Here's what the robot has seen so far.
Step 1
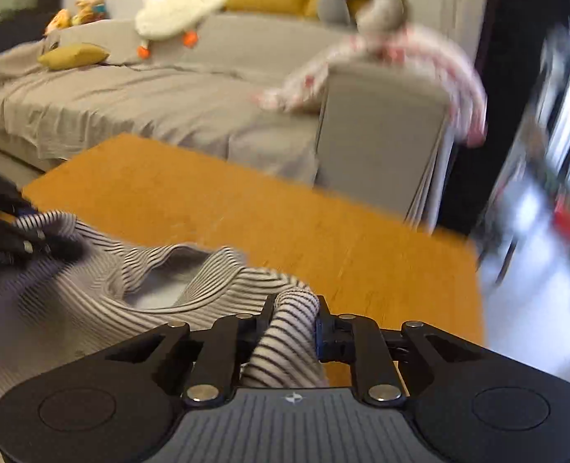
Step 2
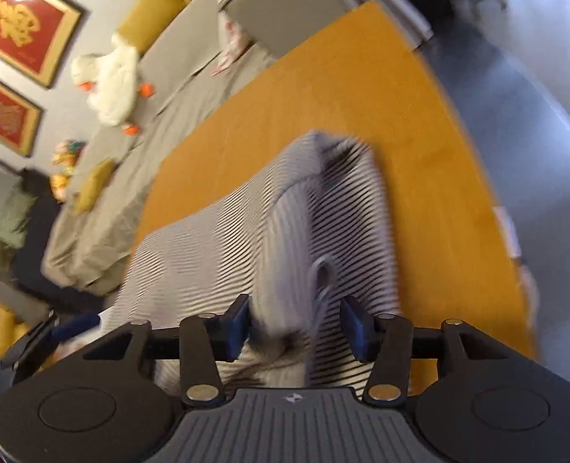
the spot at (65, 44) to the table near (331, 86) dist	189.7 centimetres.
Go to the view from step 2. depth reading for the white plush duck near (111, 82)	132.4 centimetres.
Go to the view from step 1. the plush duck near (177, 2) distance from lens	106.8 centimetres.
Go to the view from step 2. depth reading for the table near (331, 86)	29.2 centimetres.
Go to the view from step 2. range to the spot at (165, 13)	111.6 centimetres.
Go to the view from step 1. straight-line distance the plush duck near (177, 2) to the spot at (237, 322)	153.2 centimetres.
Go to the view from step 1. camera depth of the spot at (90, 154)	36.0 centimetres.
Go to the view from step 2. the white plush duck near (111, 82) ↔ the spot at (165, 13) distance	47.4 centimetres.
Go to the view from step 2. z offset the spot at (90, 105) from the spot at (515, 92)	93.8 centimetres.
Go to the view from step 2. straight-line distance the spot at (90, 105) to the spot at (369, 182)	207.7 centimetres.
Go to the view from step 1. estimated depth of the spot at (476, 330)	21.7 centimetres.
